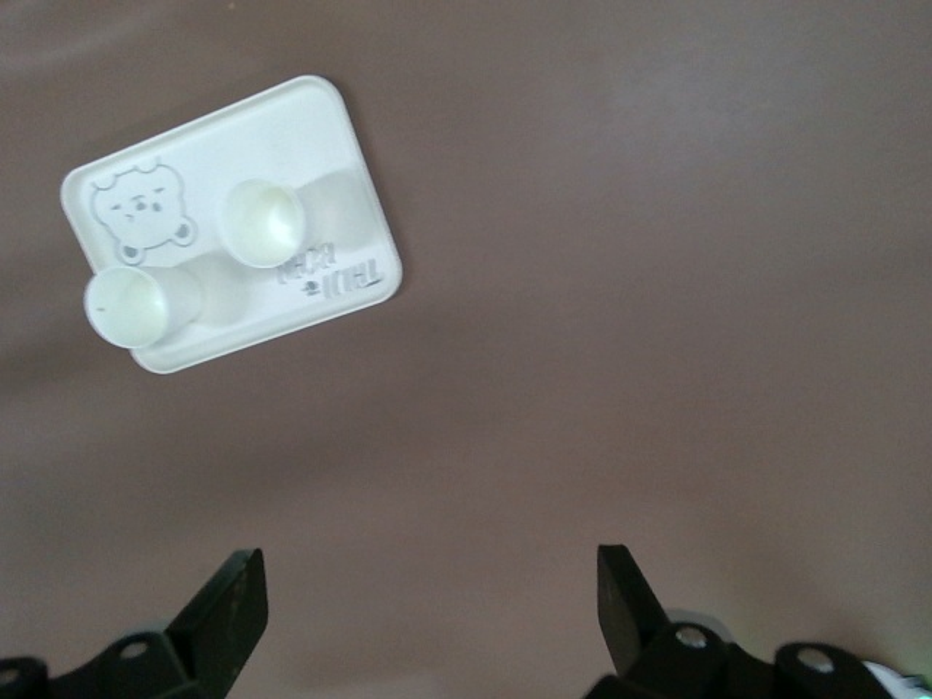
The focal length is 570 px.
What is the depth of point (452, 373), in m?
0.58
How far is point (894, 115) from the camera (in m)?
0.49
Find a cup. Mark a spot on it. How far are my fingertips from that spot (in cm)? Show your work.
Where the fingertips would meet: pixel (432, 556), depth: about 16.4 cm
Cup: pixel (134, 305), depth: about 51.4 cm
Forward = object depth - fingertip depth = 51.4 - 16.4 = 35.0 cm
Right of the fingertips: about -29.7 cm
Down from the fingertips: about -10.3 cm
Distance = sqrt(forward^2 + right^2 + down^2) = sqrt(35.0^2 + (-29.7)^2 + (-10.3)^2) = 47.0 cm
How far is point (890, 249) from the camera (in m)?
0.51
